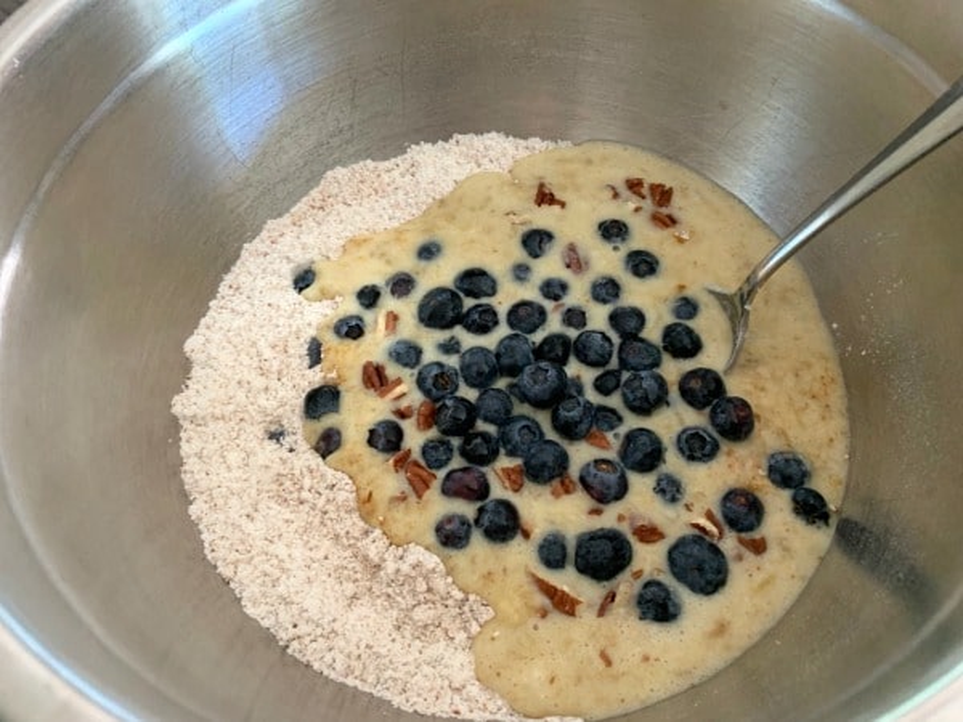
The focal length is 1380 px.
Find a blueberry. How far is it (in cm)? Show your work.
Location: (602, 554)
Endpoints: (575, 555), (631, 551)
Apparent size = √((631 − 575)² + (555 − 551)²) = 56 px
Actual size ≈ 1.6 cm
Distance from the camera = focal length × actual size ÷ apparent size = 1380 × 1.6 ÷ 56 = 39.4 cm
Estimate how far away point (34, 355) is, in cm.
39.1
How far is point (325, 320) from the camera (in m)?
0.45
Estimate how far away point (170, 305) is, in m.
0.44
